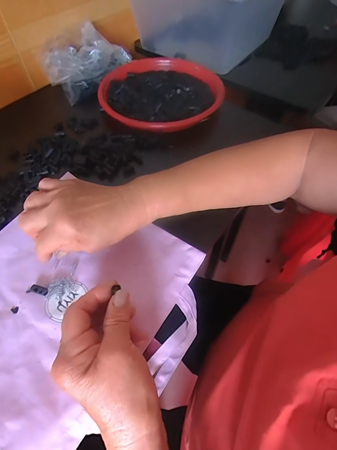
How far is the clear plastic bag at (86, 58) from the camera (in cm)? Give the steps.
Endpoints: (52, 85), (104, 37)
Actual size ≈ 14.8 cm
Apparent size = √((104 - 52)² + (85 - 37)²) = 71 px
Focal length ≈ 260 px
Depth = focal length × actual size / apparent size = 260 × 14.8 / 71 = 54.2 cm
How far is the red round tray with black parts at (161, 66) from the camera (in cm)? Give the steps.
Endpoints: (97, 94), (224, 94)
Actual size ≈ 25.2 cm
Apparent size = 224 - 97 = 127 px
Depth = focal length × actual size / apparent size = 260 × 25.2 / 127 = 51.6 cm
